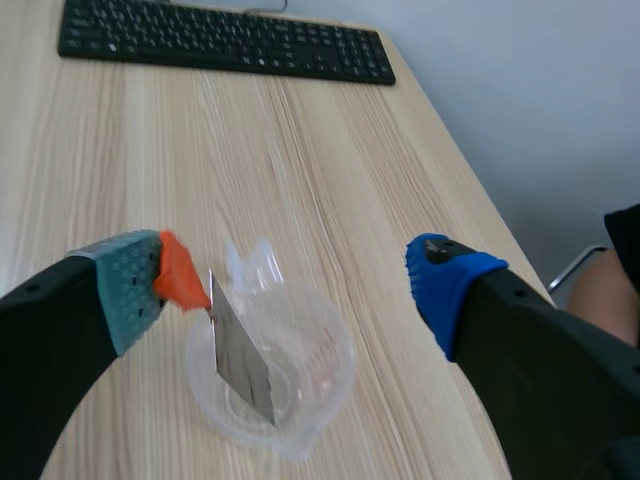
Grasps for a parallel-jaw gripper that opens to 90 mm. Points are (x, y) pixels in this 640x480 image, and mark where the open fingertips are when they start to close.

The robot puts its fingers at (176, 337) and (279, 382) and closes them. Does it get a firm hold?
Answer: Yes

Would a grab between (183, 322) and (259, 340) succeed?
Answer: Yes

